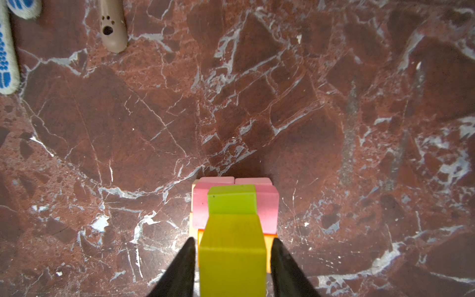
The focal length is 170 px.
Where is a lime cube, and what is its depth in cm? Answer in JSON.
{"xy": [231, 199], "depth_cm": 10.1}
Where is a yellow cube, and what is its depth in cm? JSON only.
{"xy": [232, 254], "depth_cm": 7.4}
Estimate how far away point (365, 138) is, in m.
0.150
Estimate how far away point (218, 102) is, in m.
0.152
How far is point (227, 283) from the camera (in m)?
0.075
